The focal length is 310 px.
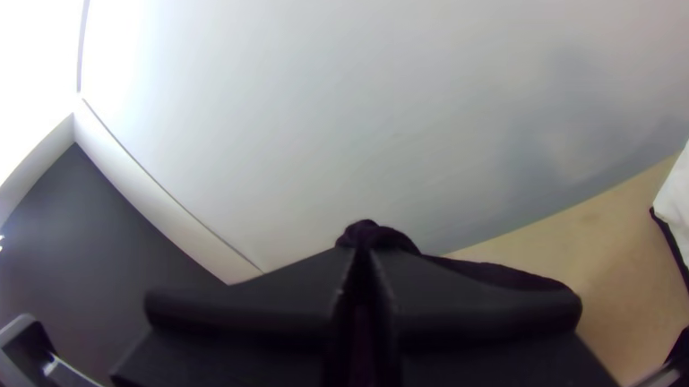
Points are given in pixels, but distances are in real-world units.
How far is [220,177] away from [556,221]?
2.985 ft

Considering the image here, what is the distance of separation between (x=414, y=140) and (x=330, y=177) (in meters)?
0.25

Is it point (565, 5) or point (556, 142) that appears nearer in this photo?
point (565, 5)

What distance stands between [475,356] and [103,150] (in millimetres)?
1717

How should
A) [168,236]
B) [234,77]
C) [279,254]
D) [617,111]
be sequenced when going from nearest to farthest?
[617,111] → [234,77] → [279,254] → [168,236]

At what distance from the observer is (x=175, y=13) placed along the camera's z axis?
0.55 metres

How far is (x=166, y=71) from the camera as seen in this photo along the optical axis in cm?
68.9

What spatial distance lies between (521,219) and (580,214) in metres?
0.24

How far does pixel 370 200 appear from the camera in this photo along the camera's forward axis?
76.9 centimetres

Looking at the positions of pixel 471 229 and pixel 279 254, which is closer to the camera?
pixel 471 229

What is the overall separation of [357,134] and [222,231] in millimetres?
832

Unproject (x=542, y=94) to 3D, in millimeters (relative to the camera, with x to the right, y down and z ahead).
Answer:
(346, -168, 438)

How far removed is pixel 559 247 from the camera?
1.357ft

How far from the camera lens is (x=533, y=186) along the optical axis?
0.58 metres

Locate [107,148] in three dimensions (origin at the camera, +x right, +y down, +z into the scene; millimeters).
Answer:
(-1154, -186, 1155)

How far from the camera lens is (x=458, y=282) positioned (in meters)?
0.06

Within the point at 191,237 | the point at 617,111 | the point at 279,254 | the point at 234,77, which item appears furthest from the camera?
the point at 191,237

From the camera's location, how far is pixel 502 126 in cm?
51.3

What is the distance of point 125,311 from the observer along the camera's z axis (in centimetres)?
129.1

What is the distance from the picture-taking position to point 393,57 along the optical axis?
19.38 inches

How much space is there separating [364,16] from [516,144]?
374 millimetres

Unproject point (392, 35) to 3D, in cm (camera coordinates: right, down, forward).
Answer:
(7.9, -26.4, 46.3)
